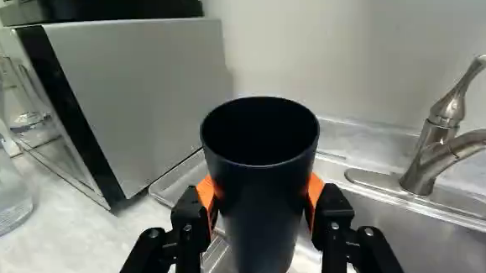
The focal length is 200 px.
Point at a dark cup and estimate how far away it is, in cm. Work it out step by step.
Position in the image: (258, 139)
Opposite edges: (234, 256), (266, 97)
Size in the image = √((266 - 234)² + (256 - 97)²) = 162 px
Actual size ≈ 13.1 cm
Distance = focal length × actual size / size in the image = 200 × 13.1 / 162 = 16.2 cm
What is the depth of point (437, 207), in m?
0.369
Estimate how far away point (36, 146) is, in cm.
55.1
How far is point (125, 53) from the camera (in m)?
0.310
